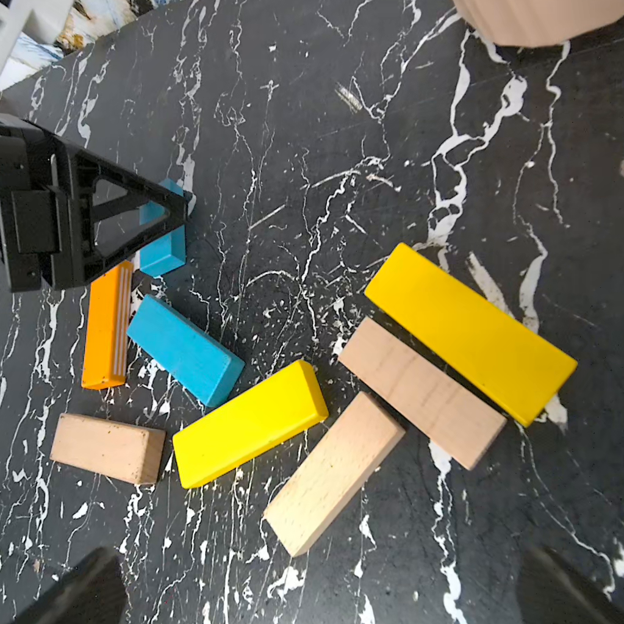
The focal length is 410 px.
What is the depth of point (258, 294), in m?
0.254
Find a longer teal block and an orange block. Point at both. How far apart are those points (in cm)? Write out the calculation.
Longer teal block: pixel (185, 349), depth ≈ 25.0 cm
Orange block: pixel (107, 327), depth ≈ 28.9 cm
Difference in the image plane ≈ 6.8 cm
Depth difference = 28.9 - 25.0 = 3.9 cm
Total distance = sqrt(difference in the image plane^2 + depth difference^2) = sqrt(6.8^2 + 3.9^2) = 7.8 cm
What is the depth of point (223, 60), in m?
0.326
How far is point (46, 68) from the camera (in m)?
0.476
